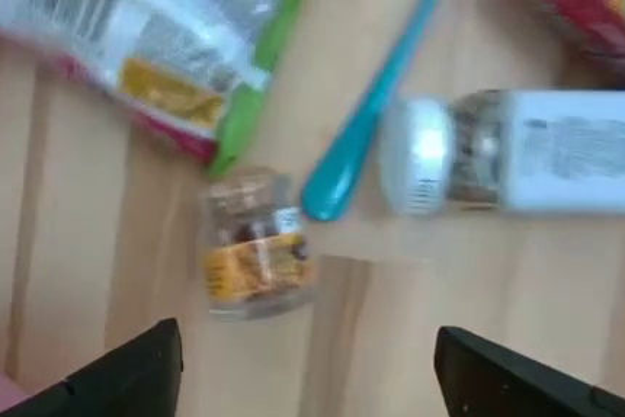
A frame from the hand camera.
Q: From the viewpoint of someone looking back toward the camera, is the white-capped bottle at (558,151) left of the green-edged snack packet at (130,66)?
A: yes
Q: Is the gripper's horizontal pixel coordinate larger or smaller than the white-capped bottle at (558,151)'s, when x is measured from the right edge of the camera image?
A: larger
